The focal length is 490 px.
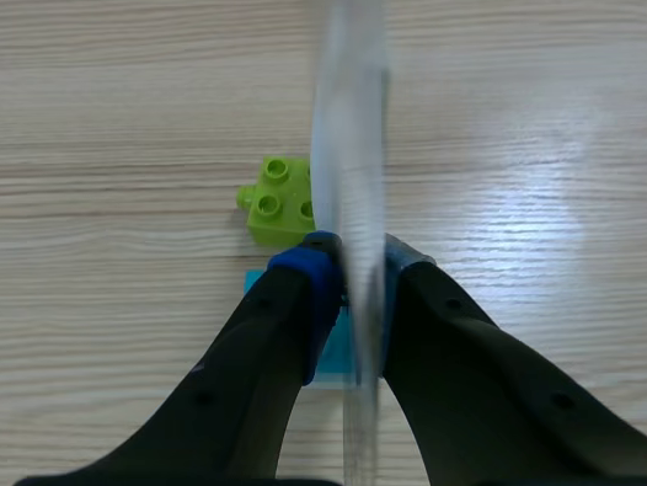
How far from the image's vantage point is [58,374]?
0.18 meters

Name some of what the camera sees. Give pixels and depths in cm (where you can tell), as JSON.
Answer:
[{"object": "lime green brick", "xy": [282, 201], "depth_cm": 18.8}, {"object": "card", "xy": [348, 137]}]

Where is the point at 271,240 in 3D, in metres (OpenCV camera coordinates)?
(-0.021, -0.001, 0.193)

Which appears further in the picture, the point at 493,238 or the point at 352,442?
the point at 493,238

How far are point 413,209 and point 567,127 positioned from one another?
3.11 inches

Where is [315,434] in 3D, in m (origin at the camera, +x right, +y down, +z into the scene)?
(-0.003, 0.067, 0.171)

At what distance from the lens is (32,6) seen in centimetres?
25.6

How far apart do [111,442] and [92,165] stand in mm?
120

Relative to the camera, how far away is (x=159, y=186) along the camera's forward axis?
0.21m

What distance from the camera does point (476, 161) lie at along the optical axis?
0.681ft

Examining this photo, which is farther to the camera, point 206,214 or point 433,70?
point 433,70

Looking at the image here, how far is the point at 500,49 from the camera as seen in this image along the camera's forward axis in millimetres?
228

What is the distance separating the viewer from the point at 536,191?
20.2 cm

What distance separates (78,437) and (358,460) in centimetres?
10.2

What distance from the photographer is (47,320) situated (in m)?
0.19

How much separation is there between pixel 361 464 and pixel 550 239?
11.2 centimetres

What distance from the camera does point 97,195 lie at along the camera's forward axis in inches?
8.29

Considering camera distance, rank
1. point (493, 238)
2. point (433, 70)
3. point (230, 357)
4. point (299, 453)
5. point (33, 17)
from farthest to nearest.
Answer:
point (33, 17) → point (433, 70) → point (493, 238) → point (299, 453) → point (230, 357)
